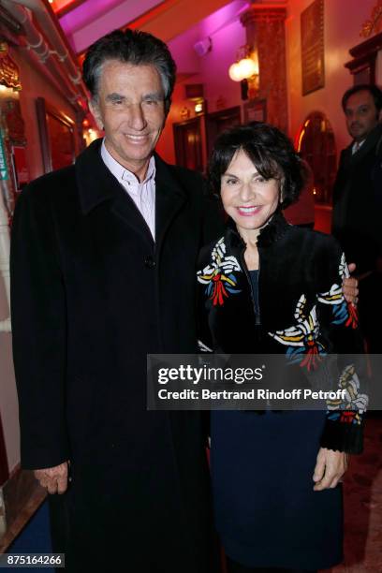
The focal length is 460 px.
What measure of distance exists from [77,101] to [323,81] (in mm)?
3070

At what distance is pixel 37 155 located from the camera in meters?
3.53

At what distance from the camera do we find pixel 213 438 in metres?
1.48

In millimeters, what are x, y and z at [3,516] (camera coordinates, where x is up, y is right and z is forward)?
(-1184, -967, 2344)

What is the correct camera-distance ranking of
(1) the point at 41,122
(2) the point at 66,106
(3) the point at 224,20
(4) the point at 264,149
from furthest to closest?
(3) the point at 224,20
(2) the point at 66,106
(1) the point at 41,122
(4) the point at 264,149

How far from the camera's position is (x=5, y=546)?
2.25m

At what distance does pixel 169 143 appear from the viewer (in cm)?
1162

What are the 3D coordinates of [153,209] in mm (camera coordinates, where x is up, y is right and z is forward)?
(258, -127, 1520)

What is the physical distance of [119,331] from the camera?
4.56 feet

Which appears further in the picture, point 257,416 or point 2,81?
point 2,81

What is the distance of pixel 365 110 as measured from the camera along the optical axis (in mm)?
3137

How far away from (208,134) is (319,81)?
4.65 m

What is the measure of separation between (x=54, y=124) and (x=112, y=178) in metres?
3.09

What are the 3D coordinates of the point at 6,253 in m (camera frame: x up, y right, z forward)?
(0.18, -0.98, 2.42)

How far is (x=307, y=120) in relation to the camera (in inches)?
253

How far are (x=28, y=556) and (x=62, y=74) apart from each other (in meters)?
3.77

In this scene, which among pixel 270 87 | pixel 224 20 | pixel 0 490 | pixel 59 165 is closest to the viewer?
pixel 0 490

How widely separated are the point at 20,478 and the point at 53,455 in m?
1.43

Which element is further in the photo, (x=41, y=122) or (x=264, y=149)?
(x=41, y=122)

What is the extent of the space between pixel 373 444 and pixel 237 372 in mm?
1872

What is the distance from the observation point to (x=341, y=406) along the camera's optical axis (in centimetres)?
133

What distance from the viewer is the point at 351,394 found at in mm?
1329
